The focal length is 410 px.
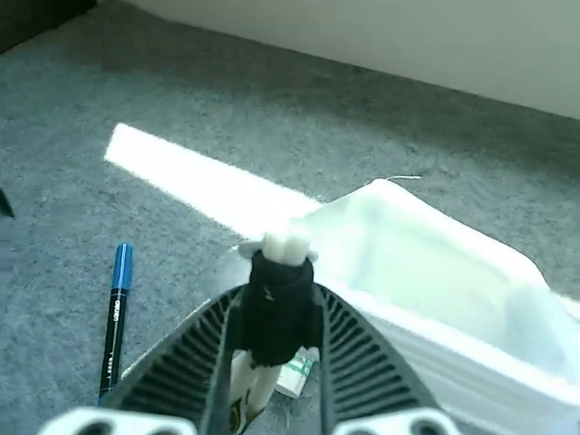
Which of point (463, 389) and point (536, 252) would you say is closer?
point (463, 389)

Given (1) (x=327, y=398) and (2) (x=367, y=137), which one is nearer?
(1) (x=327, y=398)

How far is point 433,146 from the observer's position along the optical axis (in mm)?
387

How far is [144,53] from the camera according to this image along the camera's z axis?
535 millimetres

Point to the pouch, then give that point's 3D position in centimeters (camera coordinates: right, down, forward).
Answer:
(435, 273), at (9.9, 4.0, 29.9)

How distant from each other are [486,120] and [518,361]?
0.246 metres

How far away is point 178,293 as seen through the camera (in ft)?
0.994

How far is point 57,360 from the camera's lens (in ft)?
0.906

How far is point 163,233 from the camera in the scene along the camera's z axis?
0.341 m

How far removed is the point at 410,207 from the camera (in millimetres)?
335

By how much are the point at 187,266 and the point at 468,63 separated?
0.338 m

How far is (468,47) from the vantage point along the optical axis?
0.407 metres

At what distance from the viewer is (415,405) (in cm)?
8.0

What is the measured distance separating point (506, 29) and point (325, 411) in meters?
0.410

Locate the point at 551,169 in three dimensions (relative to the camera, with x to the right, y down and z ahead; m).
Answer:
(0.219, -0.042, 0.358)

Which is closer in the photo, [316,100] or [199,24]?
[316,100]

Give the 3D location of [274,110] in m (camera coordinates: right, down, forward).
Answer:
(-0.028, -0.116, 0.440)

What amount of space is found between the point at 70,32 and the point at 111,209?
1.247ft
